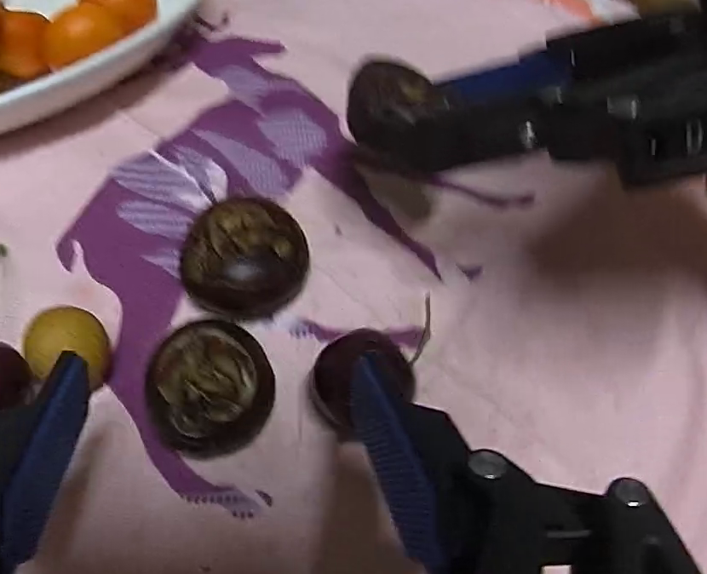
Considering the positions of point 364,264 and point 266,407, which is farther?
point 364,264

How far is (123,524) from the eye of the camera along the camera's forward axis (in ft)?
0.401

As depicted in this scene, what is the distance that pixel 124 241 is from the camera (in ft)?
0.568

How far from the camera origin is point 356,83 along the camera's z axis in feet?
0.543

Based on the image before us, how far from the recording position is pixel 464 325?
0.178 meters

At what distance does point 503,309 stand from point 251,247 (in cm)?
9.1

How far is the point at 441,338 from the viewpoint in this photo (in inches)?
6.83

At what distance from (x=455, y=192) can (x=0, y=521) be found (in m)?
0.196

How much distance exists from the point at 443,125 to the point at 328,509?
0.111 meters

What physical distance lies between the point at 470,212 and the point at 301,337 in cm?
9.0

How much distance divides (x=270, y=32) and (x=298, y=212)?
131 millimetres

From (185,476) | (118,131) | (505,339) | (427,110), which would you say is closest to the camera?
(185,476)

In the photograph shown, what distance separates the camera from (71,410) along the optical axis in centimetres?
9.4

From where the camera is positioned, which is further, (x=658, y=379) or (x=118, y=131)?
(x=118, y=131)

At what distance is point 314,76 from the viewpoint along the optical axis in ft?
0.800

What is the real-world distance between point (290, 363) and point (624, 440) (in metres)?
0.120

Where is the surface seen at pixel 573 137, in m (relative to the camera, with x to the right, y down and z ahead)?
(0.058, -0.035, 0.122)

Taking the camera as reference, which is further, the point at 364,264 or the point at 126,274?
the point at 364,264

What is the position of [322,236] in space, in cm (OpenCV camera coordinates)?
(-1.1, -1.8, 19.1)

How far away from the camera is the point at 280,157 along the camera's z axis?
209mm

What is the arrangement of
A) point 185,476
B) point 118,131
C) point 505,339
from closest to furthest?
point 185,476 → point 505,339 → point 118,131

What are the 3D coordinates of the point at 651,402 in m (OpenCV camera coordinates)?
(0.113, 0.044, 0.169)

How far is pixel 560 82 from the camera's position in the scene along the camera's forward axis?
0.571 feet
